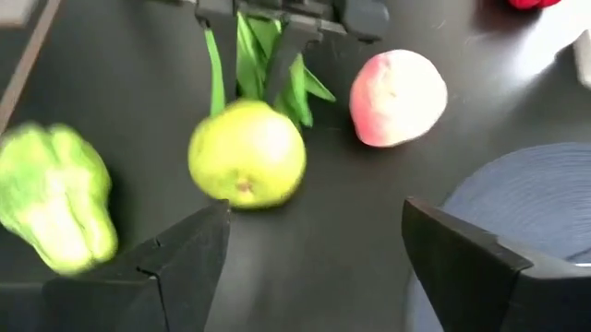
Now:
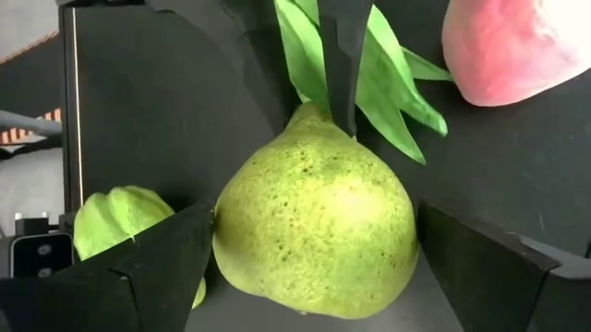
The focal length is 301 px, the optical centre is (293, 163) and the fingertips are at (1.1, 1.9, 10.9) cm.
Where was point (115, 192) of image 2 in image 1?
[59, 125]
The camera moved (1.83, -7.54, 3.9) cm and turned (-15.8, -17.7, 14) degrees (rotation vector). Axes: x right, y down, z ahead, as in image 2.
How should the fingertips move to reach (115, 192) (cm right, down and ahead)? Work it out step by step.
In image 1: (59, 125)
Lens distortion: small
Corrected for the turn = (59, 125) rotated by (15.8, 17.7, -14) degrees = (164, 92)
Shift in y = 92 - 192 = -100 px
Pixels from centre = 92 - 163 = -71 px
Depth = (focal length * move down - pixels from centre * move ahead) / shift = (301 * (-7.54) - (-71) * 3.9) / (-100) = (-2269.54 - (-276.9)) / (-100) = -1992.64 / (-100) = 19.9 cm
Right of the camera = (x - centre x) * depth / focal length = (115 - 293) * 19.9 / 301 = -11.8 cm
Down from the camera = (y - centre y) * depth / focal length = (192 - 163) * 19.9 / 301 = 1.9 cm
From the fingertips = (right, down, depth) - fingertips = (-11.8, 1.9, 19.9) - (1.1, 1.9, 10.9) = (-12.9, 0.0, 9.0) cm
If I closed now, would that point be between the fingertips? no
